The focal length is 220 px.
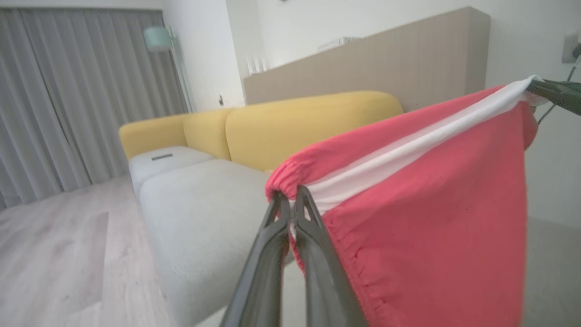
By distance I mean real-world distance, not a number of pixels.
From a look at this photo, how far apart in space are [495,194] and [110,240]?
1826 millimetres

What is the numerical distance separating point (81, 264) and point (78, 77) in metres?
2.62

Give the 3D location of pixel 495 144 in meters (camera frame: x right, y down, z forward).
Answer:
(0.180, -0.026, 0.188)

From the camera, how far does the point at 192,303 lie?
0.51m

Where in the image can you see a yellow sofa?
(308, 122)

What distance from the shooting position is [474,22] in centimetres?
66.4

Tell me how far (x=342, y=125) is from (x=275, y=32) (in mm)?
1387

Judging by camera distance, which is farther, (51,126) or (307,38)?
(51,126)

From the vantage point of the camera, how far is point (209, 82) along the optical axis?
7.722ft

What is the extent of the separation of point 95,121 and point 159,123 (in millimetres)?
1100

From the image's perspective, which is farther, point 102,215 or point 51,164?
point 51,164

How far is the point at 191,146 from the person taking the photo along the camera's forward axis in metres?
2.39

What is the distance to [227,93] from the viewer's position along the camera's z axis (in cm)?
208.7

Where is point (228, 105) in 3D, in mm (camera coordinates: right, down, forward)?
(-594, -663, 2138)

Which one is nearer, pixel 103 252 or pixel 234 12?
pixel 103 252

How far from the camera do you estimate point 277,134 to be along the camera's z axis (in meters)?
1.06

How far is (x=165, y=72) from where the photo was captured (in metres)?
3.15

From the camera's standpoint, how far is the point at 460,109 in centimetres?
16.9
